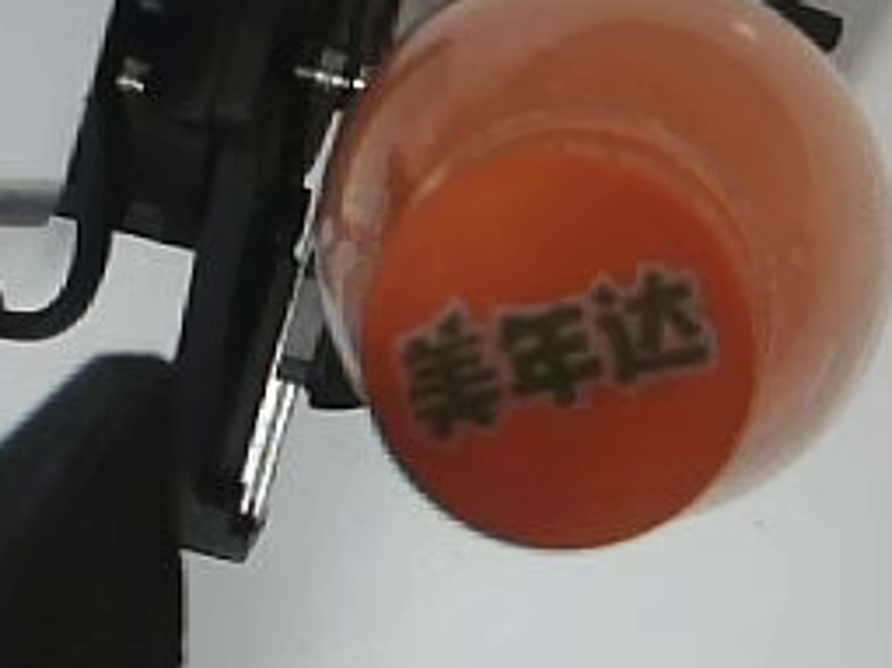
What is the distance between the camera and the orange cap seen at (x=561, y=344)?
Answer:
Approximately 4.5 inches.
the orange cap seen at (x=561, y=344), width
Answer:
Approximately 1.1 inches.
